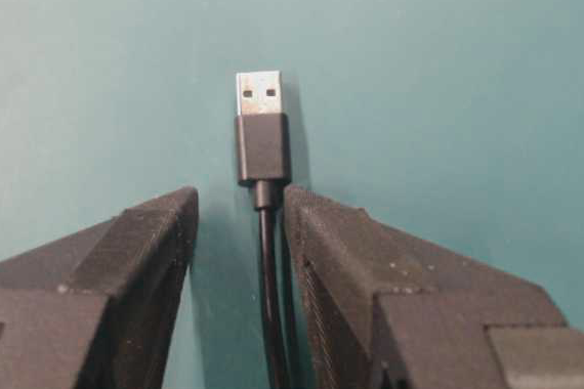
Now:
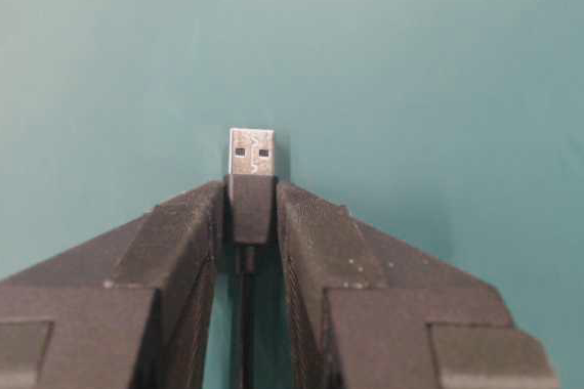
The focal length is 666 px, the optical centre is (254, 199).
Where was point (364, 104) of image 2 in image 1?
[338, 129]
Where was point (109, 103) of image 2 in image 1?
[94, 170]
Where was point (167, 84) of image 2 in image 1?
[147, 143]
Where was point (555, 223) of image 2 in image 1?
[555, 210]
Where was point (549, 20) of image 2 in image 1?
[504, 21]
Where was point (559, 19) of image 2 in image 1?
[514, 18]
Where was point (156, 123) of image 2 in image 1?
[141, 181]
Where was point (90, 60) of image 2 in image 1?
[73, 134]
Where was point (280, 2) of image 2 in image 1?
[241, 51]
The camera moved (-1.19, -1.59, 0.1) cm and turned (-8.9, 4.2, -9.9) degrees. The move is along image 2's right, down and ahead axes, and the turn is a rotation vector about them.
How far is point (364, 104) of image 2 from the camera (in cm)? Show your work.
Match in image 1: (338, 129)
Lens distortion: small
With the camera's turn undone = (338, 129) rotated by (8.9, -4.2, 9.9) degrees = (311, 35)
Shift in y = 35 - 104 = -69 px
Pixels from centre = 35 - 199 = -164 px
Depth = (focal length · move down - pixels from centre · move ahead) / shift = (666 · (-1.59) - (-164) · 0.1) / (-69) = (-1058.94 - (-16.4)) / (-69) = -1042.54 / (-69) = 15.1 cm
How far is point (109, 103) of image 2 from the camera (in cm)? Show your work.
Match in image 1: (94, 170)
Lens distortion: small
With the camera's turn undone = (94, 170) rotated by (8.9, -4.2, 9.9) degrees = (54, 31)
Shift in y = 31 - 103 = -72 px
Pixels from centre = 31 - 199 = -168 px
Depth = (focal length · move down - pixels from centre · move ahead) / shift = (666 · (-1.59) - (-168) · 0.1) / (-72) = (-1058.94 - (-16.8)) / (-72) = -1042.14 / (-72) = 14.5 cm
